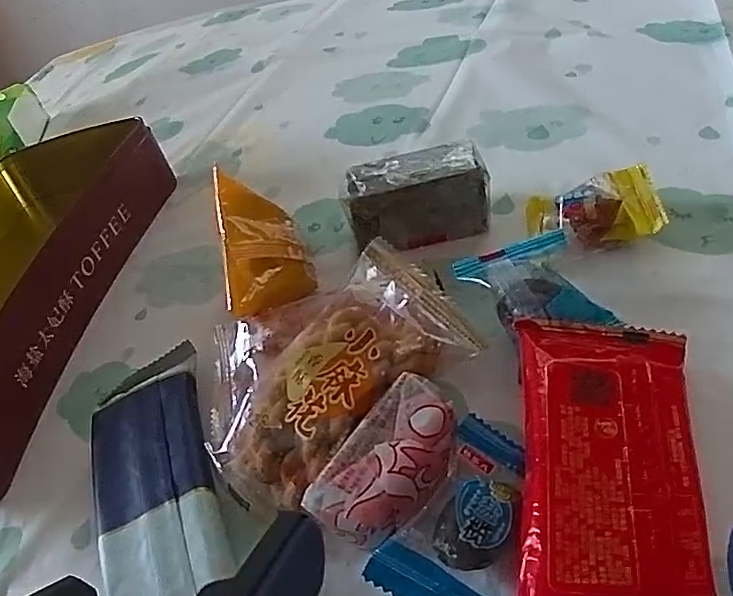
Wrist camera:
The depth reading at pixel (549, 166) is 29 cm.
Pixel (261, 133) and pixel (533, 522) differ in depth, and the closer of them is pixel (533, 522).
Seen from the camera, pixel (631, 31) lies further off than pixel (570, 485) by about 22 cm.
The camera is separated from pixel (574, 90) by 34 cm.
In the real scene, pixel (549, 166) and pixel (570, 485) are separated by 18 cm, point to point.
